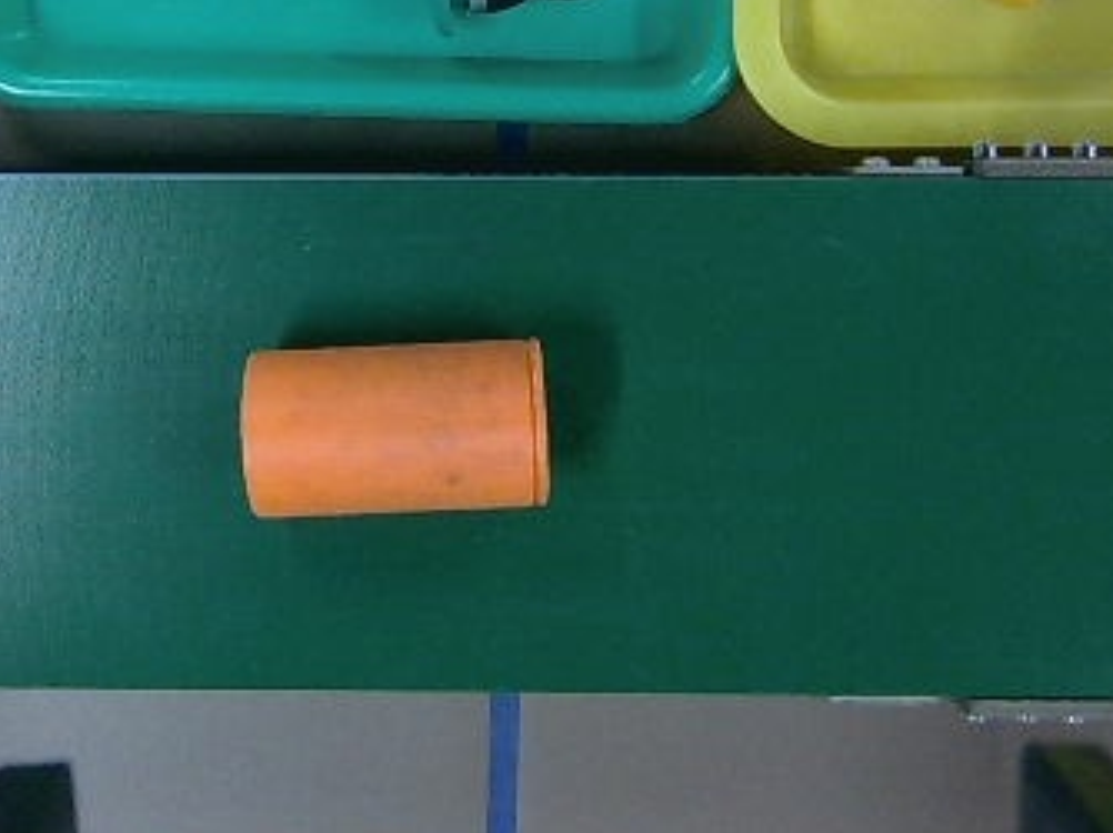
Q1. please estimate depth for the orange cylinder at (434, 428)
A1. 41.8 cm

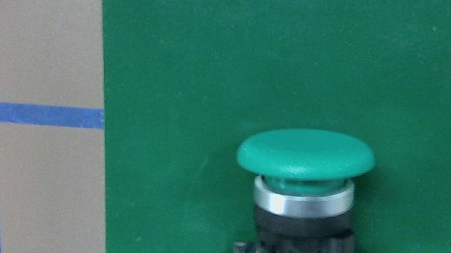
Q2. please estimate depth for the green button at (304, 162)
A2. 12.0 cm

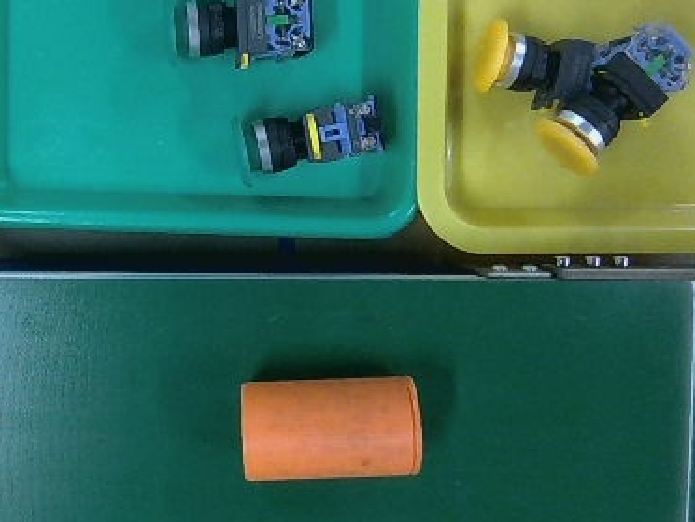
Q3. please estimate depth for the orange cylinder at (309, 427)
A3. 40.2 cm

